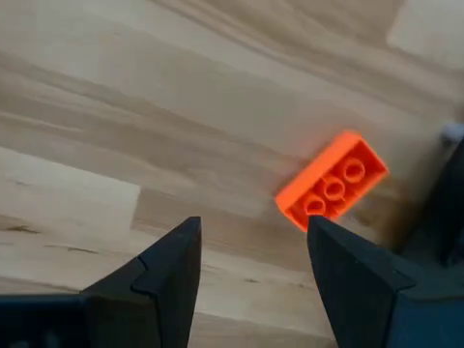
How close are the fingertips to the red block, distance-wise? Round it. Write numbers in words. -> four inches
